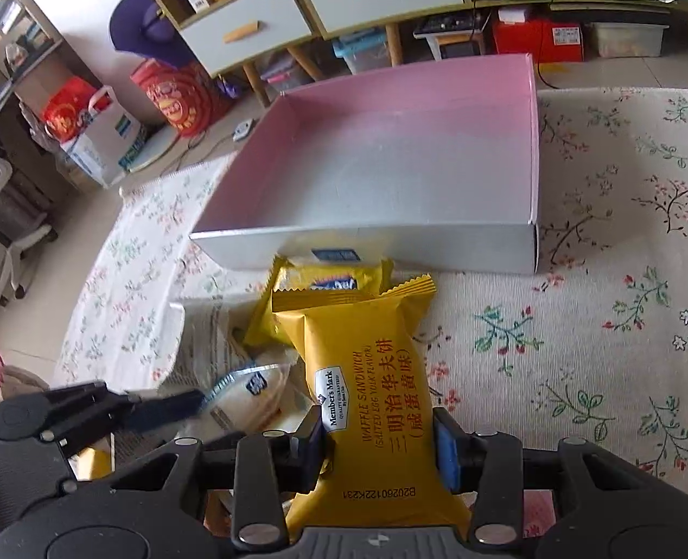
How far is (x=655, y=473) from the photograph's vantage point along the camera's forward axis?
132mm

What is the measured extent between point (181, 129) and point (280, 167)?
119.7 centimetres

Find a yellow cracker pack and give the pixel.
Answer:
(325,281)

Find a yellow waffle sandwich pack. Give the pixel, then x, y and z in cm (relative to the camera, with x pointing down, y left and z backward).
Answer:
[362, 370], at (2.9, -0.6, -12.8)

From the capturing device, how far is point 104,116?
4.358ft

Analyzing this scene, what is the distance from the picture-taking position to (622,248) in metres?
0.202

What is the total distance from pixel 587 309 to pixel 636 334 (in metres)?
0.032

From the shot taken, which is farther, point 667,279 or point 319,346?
point 667,279

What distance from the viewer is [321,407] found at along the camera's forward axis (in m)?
0.122

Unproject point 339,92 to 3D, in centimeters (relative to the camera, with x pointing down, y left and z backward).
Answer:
(-18.6, 0.7, -37.2)

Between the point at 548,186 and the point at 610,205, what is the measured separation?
4.6 centimetres

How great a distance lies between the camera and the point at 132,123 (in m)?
1.481

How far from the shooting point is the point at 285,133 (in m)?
0.395

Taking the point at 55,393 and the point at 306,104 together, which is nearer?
the point at 55,393

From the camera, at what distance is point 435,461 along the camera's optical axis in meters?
0.108

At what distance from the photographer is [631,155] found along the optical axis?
0.769 feet

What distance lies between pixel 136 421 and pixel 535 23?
3.496ft

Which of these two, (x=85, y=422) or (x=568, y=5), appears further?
(x=568, y=5)

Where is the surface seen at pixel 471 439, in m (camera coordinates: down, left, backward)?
(0.040, -0.032, -0.091)
